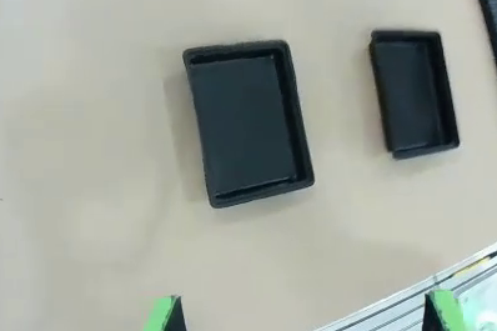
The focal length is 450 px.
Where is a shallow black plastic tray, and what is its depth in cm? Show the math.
Pixel: (255, 146)
Edge pixels: (235, 45), (263, 197)
Apparent size = sqrt((263 - 235)**2 + (197 - 45)**2) = 155 px
Actual size ~ 19.0 cm
Distance = focal length * actual size / apparent size = 450 * 19.0 / 155 = 55.2 cm
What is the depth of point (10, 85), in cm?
44.0
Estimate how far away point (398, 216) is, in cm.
66.7
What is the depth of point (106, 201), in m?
0.489
